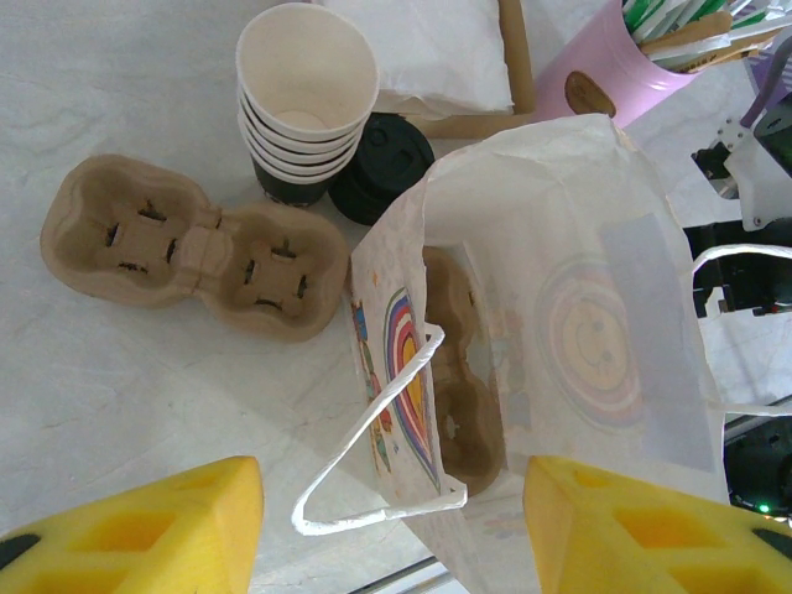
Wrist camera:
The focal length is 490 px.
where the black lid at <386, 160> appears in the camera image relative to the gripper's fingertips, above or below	above
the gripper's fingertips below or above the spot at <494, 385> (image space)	below
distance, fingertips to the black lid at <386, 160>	0.36 m
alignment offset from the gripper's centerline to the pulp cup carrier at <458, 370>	right 0.06 m, down 0.17 m
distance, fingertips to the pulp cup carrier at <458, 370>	0.34 m
